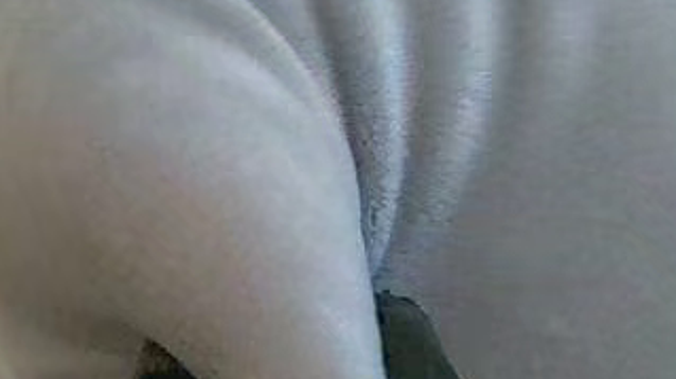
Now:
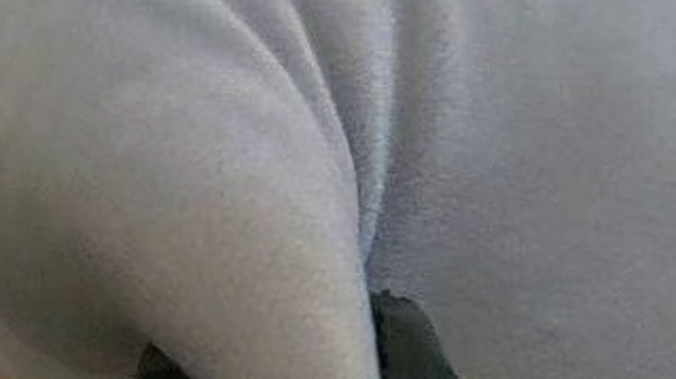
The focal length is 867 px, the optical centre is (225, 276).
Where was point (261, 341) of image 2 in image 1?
moved
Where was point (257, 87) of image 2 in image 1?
moved
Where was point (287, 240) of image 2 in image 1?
moved
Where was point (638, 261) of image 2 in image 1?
moved
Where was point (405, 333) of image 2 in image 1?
on the gripper
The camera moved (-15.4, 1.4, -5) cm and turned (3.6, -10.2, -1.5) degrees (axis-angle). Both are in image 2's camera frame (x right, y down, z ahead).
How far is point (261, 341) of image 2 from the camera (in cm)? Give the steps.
Match in image 1: it moved, so can't triangulate
Estimated depth ≈ 6.7 cm
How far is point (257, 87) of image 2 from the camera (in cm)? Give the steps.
Match in image 1: it moved, so can't triangulate
Estimated depth ≈ 9.0 cm
